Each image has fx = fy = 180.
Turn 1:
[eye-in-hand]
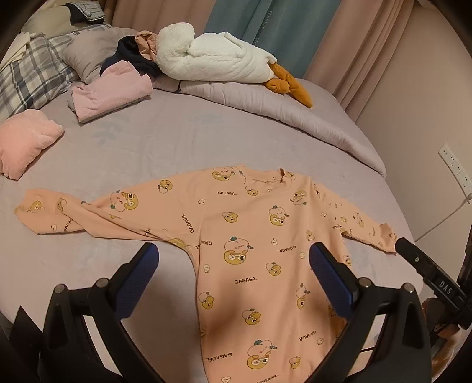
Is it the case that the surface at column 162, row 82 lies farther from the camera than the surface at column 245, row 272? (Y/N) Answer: Y.
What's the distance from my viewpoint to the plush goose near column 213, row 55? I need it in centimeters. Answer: 46.4 cm.
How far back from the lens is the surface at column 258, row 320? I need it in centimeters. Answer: 19.9 cm.
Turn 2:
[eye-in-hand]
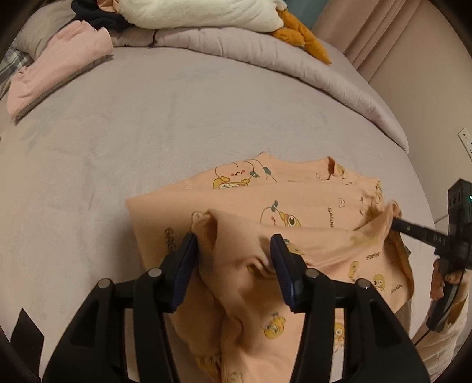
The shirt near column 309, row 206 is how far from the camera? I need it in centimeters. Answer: 18.3 cm.
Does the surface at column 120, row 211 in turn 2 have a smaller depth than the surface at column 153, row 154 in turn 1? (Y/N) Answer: Y.
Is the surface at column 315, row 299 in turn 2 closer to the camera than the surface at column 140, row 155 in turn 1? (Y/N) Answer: Y.
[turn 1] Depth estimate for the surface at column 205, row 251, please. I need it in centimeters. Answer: 23.9 cm.
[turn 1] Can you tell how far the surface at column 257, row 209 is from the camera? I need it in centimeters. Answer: 32.7 cm.
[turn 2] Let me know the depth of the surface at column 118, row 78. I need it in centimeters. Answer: 21.1 cm.
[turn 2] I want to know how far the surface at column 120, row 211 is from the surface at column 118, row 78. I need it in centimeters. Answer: 24.5 cm.
